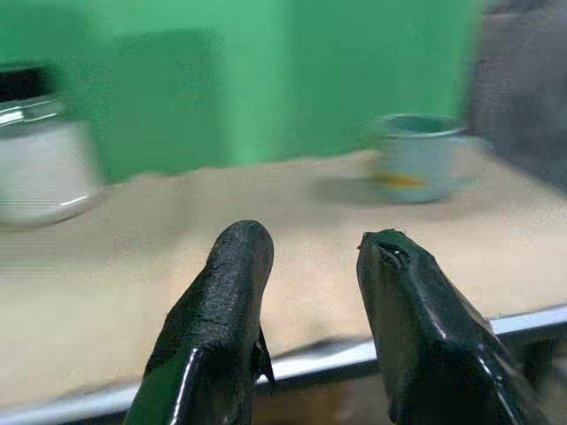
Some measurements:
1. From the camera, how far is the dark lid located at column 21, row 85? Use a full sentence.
The dark lid located at column 21, row 85 sits 354mm from the camera.
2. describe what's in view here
Two black gripper fingers reach over a light tan tabletop with a pale edge strip. A pale blue-green mug sits toward the back right and a clear jar with a dark lid and whitish contents is at the left. Behind them is a bright green backdrop, and the background is blurry.
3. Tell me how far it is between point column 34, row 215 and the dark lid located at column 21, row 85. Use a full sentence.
A string stretched from point column 34, row 215 to the dark lid located at column 21, row 85 would measure 139mm.
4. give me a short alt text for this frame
Black two-finger gripper over a tan table with a mug and a lidded jar in front of a green backdrop.
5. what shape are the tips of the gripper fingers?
They're narrow and rounded at the ends, widening toward the base.
